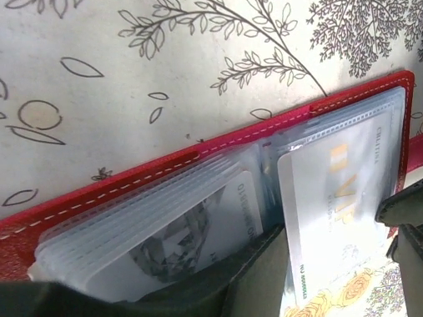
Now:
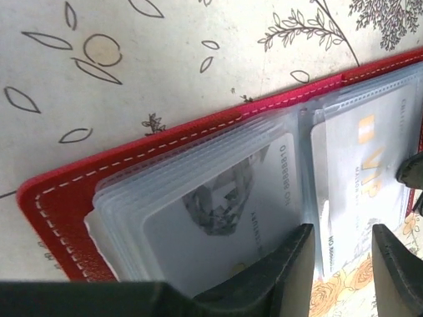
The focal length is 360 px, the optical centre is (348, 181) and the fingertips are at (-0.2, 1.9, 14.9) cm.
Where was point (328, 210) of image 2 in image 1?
[298, 239]
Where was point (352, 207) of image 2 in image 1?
[325, 234]
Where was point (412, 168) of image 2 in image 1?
[388, 210]
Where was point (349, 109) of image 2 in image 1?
[318, 141]
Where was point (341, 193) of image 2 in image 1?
[312, 221]
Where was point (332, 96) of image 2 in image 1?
[298, 129]
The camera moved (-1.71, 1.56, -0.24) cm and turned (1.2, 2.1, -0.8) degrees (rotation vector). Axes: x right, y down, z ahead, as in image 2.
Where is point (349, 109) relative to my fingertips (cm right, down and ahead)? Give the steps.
Same point in image 1: (318, 141)
Lens distortion: small
With the camera's turn undone = (318, 141) rotated by (-1.2, -2.1, 0.8) degrees = (305, 148)
Shift in x = 305 - 349 = -44 px
Pixels from centre = 305 - 348 = -43 px
Depth = (focal length * move right - pixels from centre * move ahead) / shift = (360 * (-1.71) - (-43) * (-0.24)) / (-44) = (-615.6 - 10.32) / (-44) = -625.92 / (-44) = 14.2 cm
Right of the camera = (x - centre x) * depth / focal length = (349 - 348) * 14.2 / 360 = 0.0 cm
Down from the camera = (y - centre y) * depth / focal length = (109 - 181) * 14.2 / 360 = -2.8 cm
Offset = (right, down, depth) - fingertips = (0.0, -2.8, 14.2) - (-0.2, 1.9, 14.9) = (0.2, -4.7, -0.7) cm
Is that point where the fingertips would close? no
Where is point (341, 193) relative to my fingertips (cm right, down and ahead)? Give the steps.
Same point in image 1: (312, 221)
Lens distortion: small
With the camera's turn undone = (312, 221) rotated by (-1.2, -2.1, 0.8) degrees = (298, 228)
Shift in x = 298 - 341 = -43 px
Pixels from centre = 298 - 348 = -50 px
Depth = (focal length * move right - pixels from centre * move ahead) / shift = (360 * (-1.71) - (-50) * (-0.24)) / (-43) = (-615.6 - 12) / (-43) = -627.6 / (-43) = 14.6 cm
Right of the camera = (x - centre x) * depth / focal length = (341 - 348) * 14.6 / 360 = -0.3 cm
Down from the camera = (y - centre y) * depth / focal length = (193 - 181) * 14.6 / 360 = 0.5 cm
Offset = (right, down, depth) - fingertips = (-0.3, 0.5, 14.6) - (-0.2, 1.9, 14.9) = (-0.1, -1.4, -0.3) cm
Is that point where the fingertips would close? maybe
